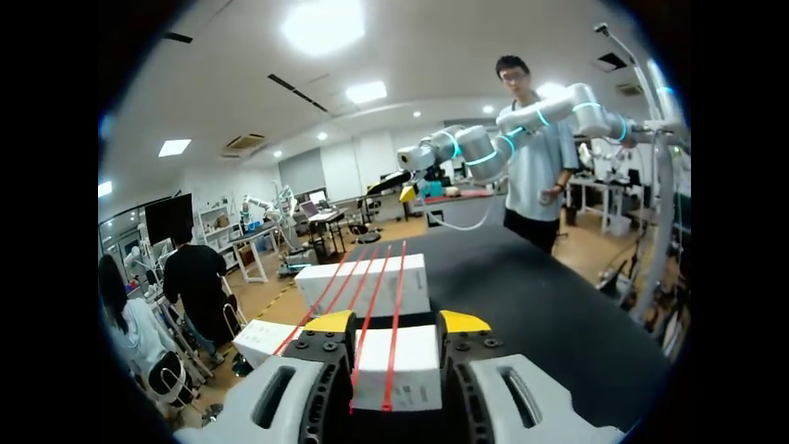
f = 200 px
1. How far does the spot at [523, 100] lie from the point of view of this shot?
2.1 ft
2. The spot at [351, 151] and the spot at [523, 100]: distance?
16.1 ft
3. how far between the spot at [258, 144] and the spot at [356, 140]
8.5 ft
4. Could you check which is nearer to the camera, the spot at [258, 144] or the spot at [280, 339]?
the spot at [280, 339]
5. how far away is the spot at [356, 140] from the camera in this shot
15.9 ft
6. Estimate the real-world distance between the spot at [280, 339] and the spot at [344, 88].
10.6 ft
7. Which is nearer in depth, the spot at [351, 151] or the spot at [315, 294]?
the spot at [315, 294]
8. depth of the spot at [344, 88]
7.7 ft
